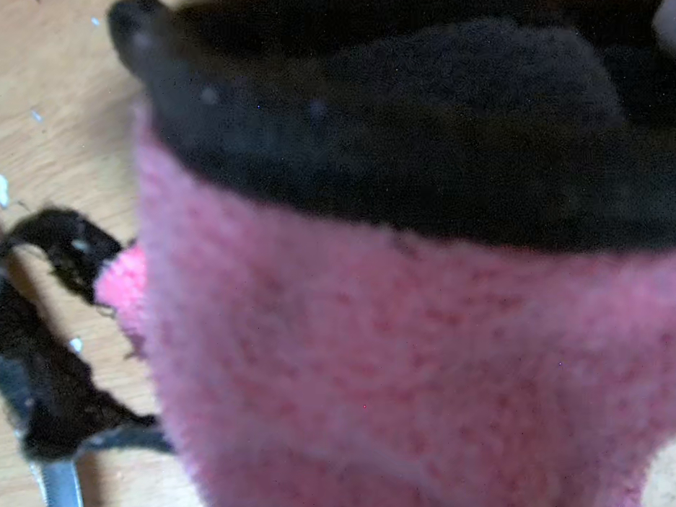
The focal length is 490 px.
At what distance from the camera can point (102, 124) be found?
0.435 feet

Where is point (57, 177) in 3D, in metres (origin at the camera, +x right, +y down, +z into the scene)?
(-0.077, -0.020, 0.141)

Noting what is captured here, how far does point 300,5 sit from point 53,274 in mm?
101

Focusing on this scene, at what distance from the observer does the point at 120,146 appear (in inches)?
5.22

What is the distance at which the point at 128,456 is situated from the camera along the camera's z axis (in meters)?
0.161

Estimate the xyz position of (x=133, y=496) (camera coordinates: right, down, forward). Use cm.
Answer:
(-6.5, 7.3, 16.6)

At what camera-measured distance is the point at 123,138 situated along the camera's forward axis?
0.132 meters

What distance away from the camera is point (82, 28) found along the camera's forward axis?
0.127 m

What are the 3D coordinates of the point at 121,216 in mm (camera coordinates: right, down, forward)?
(-59, -10, 138)

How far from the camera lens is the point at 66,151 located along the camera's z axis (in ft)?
0.452

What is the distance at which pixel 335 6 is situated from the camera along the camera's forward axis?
0.350ft

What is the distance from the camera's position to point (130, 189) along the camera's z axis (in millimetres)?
135

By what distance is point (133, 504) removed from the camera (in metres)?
0.167
